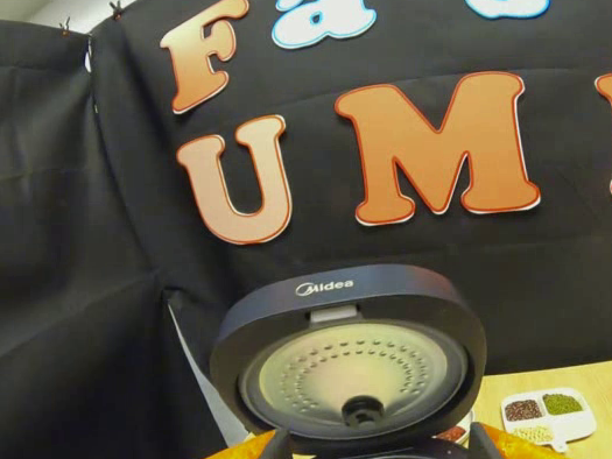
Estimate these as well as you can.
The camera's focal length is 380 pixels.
the spot at pixel <168, 284> depth from viewpoint: 1077 millimeters
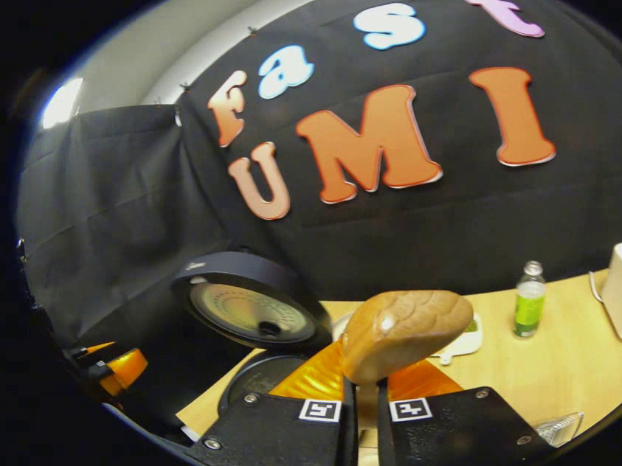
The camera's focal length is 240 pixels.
the spot at pixel <262, 213> depth from viewpoint: 888 millimeters
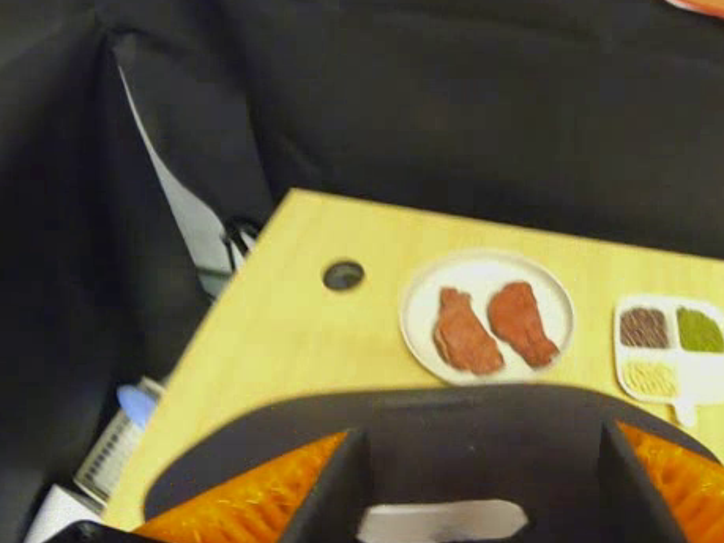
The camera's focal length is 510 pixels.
the spot at pixel <139, 332> depth from viewpoint: 1098 millimeters
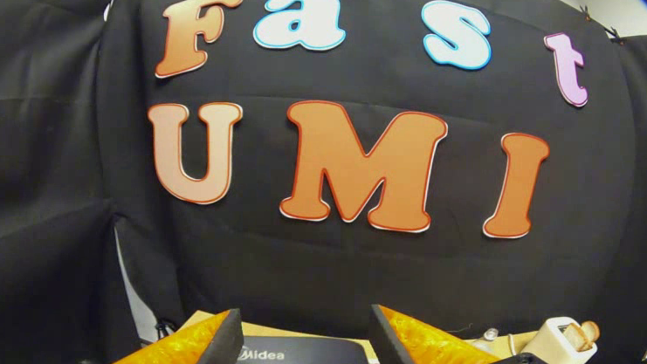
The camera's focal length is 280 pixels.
the spot at pixel <292, 225> depth from viewpoint: 693 millimeters
